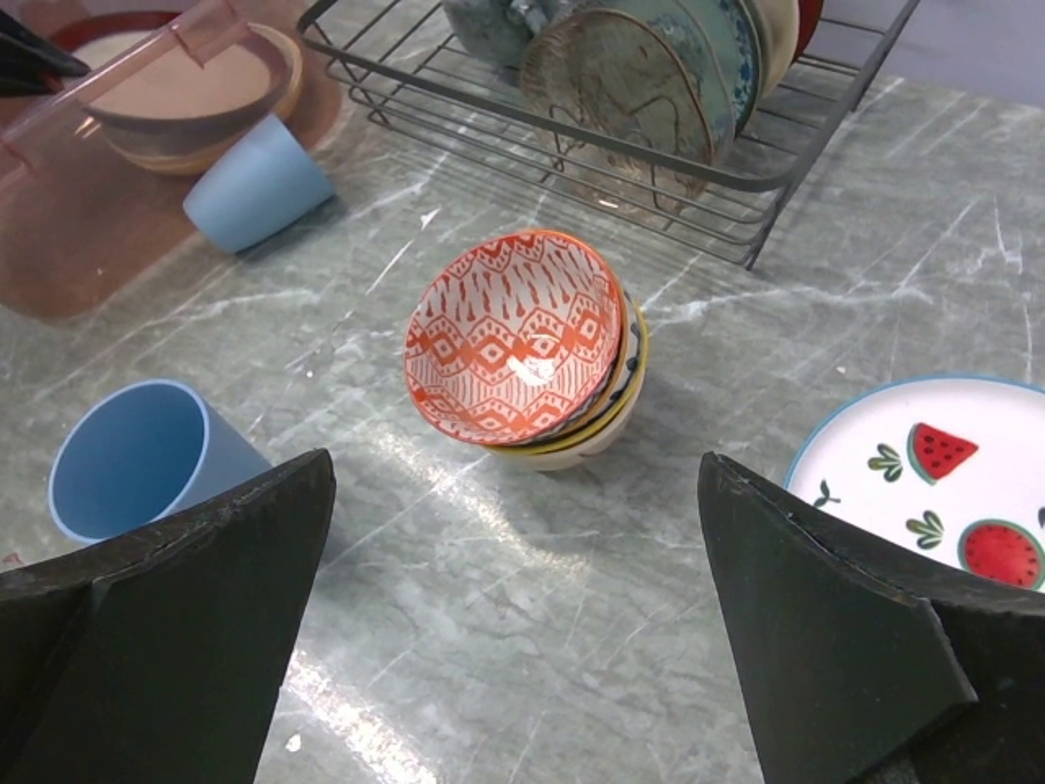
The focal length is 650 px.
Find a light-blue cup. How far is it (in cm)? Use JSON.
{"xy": [151, 453], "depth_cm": 36.2}
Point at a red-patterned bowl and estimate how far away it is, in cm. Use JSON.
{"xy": [513, 335], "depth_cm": 37.4}
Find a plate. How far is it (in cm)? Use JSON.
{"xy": [926, 464], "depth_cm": 36.1}
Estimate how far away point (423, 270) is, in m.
0.506
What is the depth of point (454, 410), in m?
0.344
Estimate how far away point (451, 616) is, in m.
0.377
